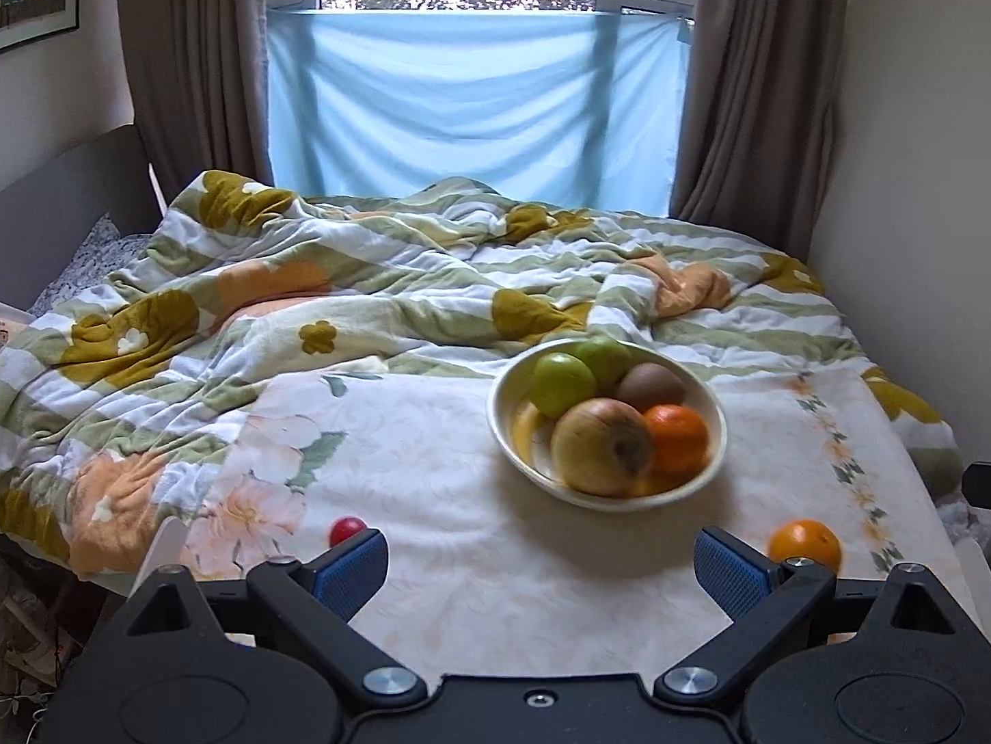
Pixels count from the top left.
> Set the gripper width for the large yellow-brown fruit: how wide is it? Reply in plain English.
The large yellow-brown fruit is roughly 7.1 centimeters across.
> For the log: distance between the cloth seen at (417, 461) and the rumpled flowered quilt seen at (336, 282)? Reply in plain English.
The rumpled flowered quilt lies at a distance from the cloth of about 64.9 centimeters.
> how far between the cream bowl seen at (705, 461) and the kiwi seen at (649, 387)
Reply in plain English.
The straight-line distance between the cream bowl and the kiwi is 7.7 centimeters.
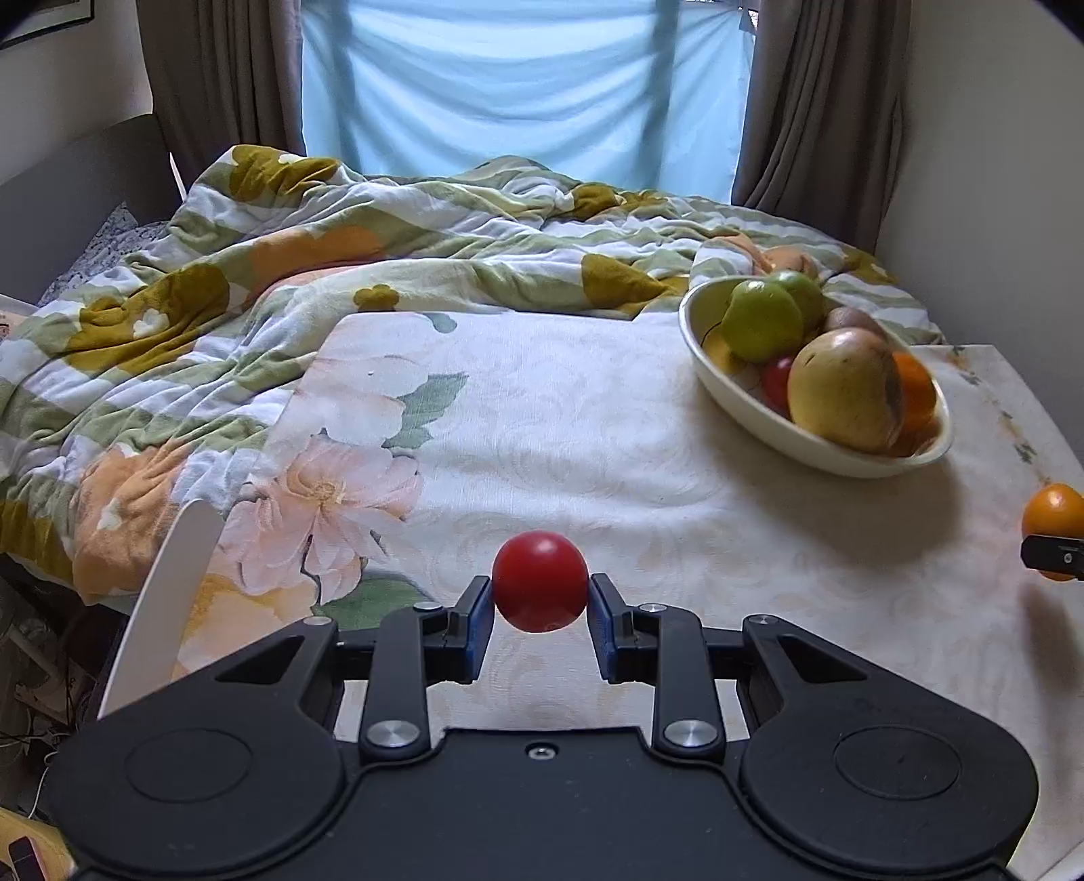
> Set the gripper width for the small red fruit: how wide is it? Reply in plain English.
The small red fruit is roughly 2.7 centimeters across.
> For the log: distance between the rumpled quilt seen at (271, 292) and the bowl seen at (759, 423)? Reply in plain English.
The bowl lies at a distance from the rumpled quilt of about 72.7 centimeters.
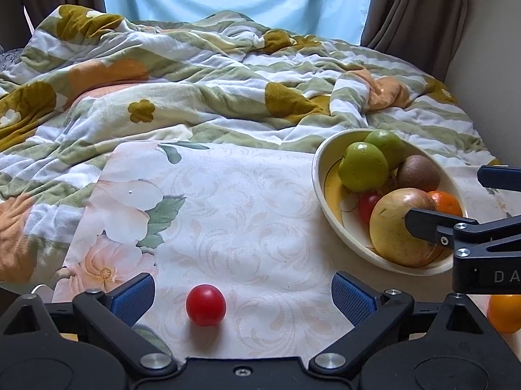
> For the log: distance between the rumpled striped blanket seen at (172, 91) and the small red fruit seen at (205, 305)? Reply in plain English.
The small red fruit lies at a distance from the rumpled striped blanket of about 57.5 centimeters.
